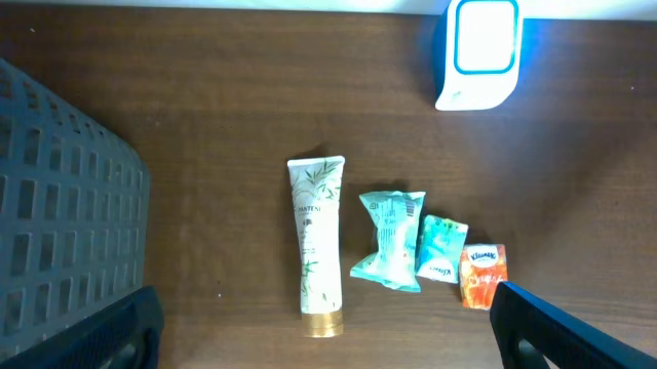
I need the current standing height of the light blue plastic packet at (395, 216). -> Its top is 5.0 centimeters up.
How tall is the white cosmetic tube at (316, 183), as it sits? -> I'd say 4.8 centimeters.
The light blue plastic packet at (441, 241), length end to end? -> That's around 7.6 centimeters.
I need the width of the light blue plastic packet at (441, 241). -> Around 5.0 centimeters, I'd say.
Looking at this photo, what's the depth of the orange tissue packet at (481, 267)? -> About 40.9 centimeters from the camera.
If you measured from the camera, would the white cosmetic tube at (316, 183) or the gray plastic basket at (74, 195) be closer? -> The gray plastic basket, by the look of it.
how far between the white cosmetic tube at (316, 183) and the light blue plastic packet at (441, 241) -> roughly 16.7 centimeters
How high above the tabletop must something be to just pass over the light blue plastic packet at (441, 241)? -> It reaches 3.6 centimeters.
